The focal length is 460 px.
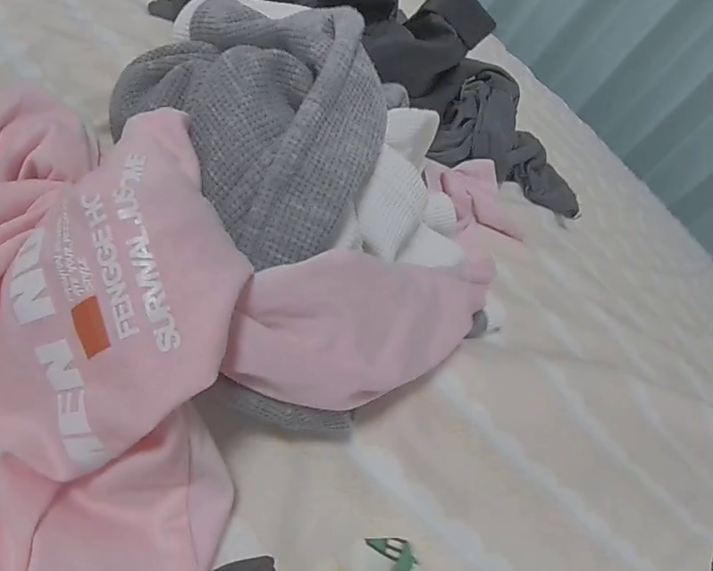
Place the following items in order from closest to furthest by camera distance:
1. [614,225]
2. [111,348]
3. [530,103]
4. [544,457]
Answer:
[111,348]
[544,457]
[614,225]
[530,103]

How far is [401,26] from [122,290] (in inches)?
11.44

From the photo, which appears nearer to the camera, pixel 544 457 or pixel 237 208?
pixel 237 208

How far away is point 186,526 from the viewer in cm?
16.1

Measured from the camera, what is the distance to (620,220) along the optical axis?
64.7cm

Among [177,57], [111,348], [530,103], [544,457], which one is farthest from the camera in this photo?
[530,103]

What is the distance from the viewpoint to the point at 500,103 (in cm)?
46.3

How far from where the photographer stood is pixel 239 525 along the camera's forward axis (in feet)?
0.595

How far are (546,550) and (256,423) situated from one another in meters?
0.179

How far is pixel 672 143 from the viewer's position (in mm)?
1065

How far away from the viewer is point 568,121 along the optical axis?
882 mm

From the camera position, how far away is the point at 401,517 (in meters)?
0.211

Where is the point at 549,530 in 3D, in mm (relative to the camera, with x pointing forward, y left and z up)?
(237, -110, -148)

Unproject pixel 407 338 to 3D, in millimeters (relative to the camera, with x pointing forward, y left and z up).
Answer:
(219, -24, -25)

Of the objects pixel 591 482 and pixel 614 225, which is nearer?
pixel 591 482

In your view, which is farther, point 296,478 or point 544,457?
point 544,457

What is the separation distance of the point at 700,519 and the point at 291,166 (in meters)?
0.413

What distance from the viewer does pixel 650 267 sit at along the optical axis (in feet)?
1.950

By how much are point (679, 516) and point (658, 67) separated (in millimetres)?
1189

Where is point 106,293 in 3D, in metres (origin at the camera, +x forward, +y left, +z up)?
(0.144, 0.079, -0.001)

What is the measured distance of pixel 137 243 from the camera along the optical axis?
0.149 metres

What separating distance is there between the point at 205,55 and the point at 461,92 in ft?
0.991

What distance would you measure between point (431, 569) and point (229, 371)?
13.3cm
